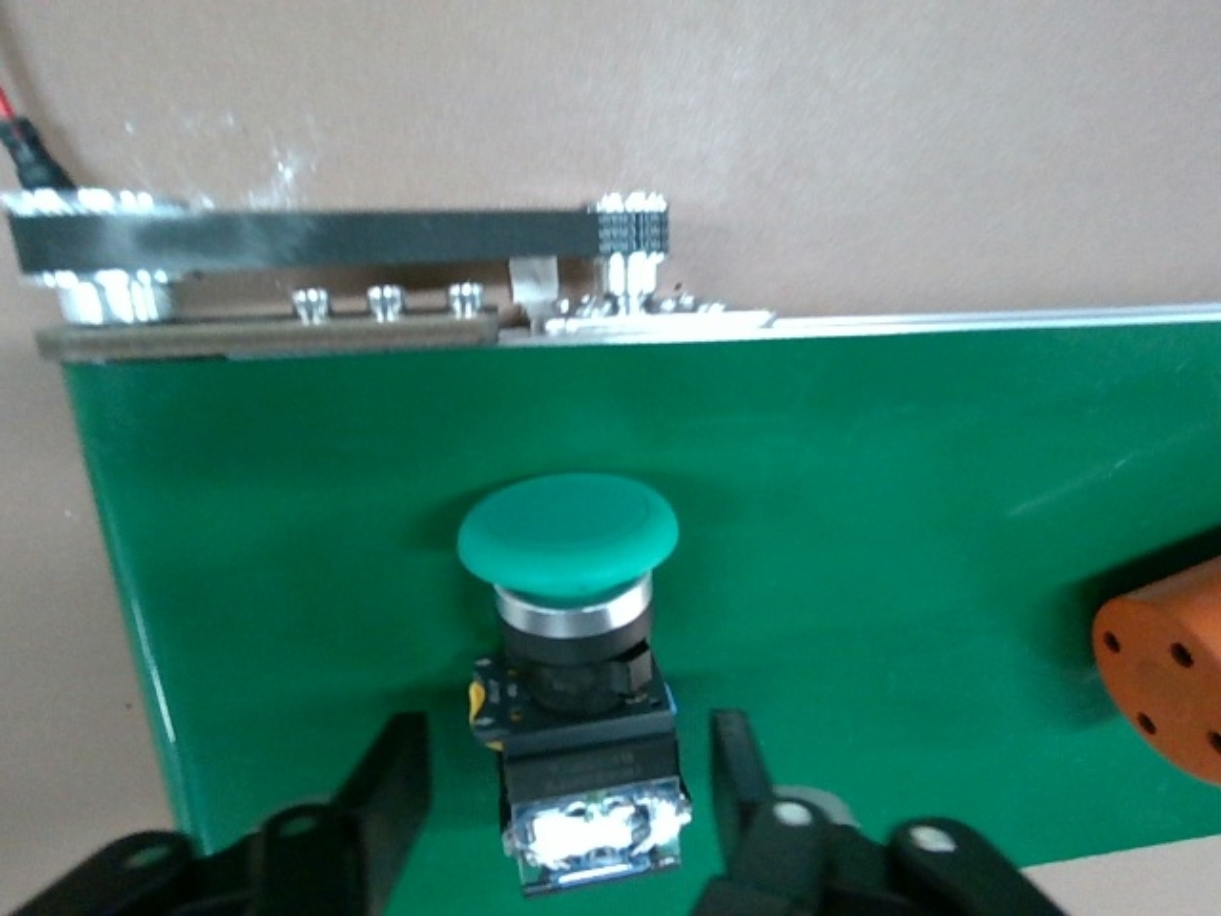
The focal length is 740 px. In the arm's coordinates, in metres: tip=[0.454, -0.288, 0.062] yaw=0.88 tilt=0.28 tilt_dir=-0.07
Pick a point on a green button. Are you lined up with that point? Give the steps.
Green button: at (569, 630)
Going straight down, the gripper lands at: (570, 745)
Offset right in the image ≈ -0.001 m
Offset up in the image ≈ 0.038 m
Image right, in the arm's axes = (cos(yaw), sin(yaw)) = (cos(0.88), sin(0.88)) = (0.637, 0.771)
Image up, in the arm's axes = (-sin(yaw), cos(yaw)) = (-0.771, 0.637)
Move = offset right × image right + offset up × image up = -0.001 × (0.637, 0.771) + 0.038 × (-0.771, 0.637) = (-0.030, 0.023) m
New position = tip + move = (0.454, -0.288) + (-0.030, 0.023) = (0.424, -0.265) m
Distance to move = √((-0.030)² + 0.023²) = 0.038 m
Lined up (within 0.02 m)? 0.038 ≥ 0.02, so no
